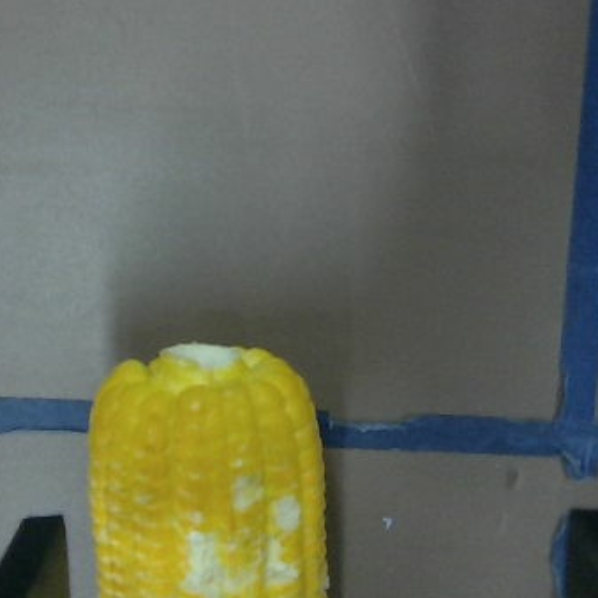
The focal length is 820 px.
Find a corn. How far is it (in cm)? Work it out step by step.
Position in the image: (203, 438)
Edge pixels: (90, 501), (323, 501)
Size in pixels = 323 - 90 = 233 px
Physical size ≈ 4.9 cm
Distance from the camera = focal length × physical size / size in pixels = 820 × 4.9 / 233 = 17.2 cm
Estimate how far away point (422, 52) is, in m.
0.192
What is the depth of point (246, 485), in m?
0.159
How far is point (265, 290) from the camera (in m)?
0.201
